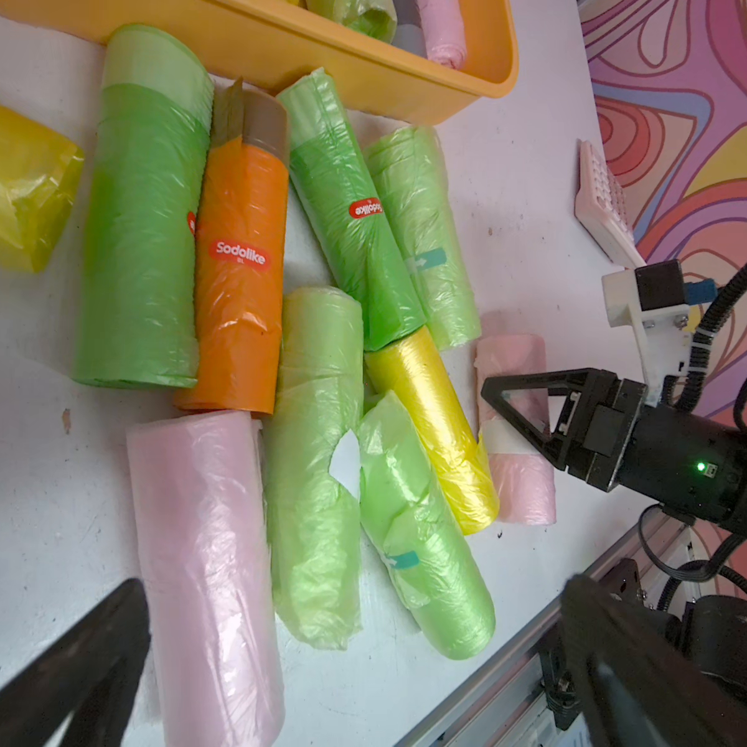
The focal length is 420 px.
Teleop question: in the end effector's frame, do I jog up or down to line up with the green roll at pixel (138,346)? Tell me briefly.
The gripper should go up.
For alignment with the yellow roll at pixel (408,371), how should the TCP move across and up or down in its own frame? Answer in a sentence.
It's 3.5 cm right and 2.8 cm down in the gripper's frame.
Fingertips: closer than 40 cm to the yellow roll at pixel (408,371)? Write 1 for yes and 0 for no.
1
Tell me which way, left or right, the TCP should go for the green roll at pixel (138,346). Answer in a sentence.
To grasp the green roll at pixel (138,346), the jaws have to slide left.
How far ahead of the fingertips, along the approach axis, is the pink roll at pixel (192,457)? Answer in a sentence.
The forward offset of the pink roll at pixel (192,457) from the gripper's fingertips along the approach axis is 6.8 cm.
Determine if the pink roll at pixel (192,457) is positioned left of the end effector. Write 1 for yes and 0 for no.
1
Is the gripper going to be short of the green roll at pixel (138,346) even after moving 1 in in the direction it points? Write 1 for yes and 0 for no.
1
